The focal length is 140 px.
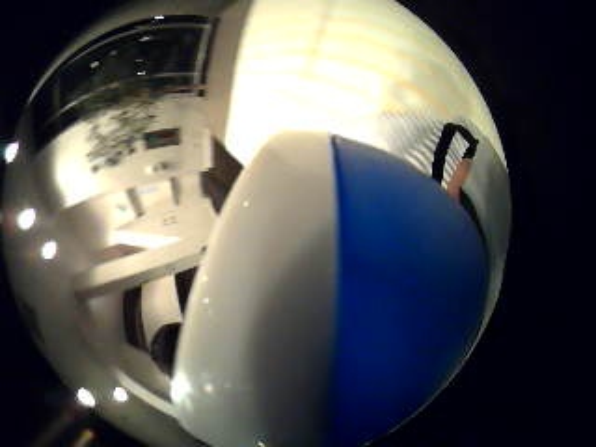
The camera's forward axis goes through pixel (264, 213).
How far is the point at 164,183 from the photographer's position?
2.779 metres
